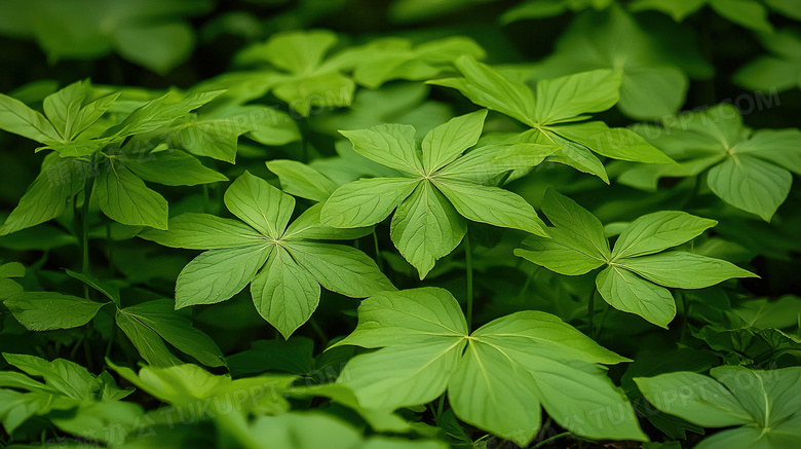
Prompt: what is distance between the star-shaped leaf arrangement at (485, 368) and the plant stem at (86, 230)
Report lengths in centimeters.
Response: About 25.5 centimeters, straight-line.

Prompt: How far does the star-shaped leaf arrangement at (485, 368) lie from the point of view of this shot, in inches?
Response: 14.6 inches.

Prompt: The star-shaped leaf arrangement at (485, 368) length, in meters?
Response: Probably 0.142 meters.

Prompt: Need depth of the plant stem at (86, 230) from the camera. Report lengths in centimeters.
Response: Looks like 45.8 centimeters.

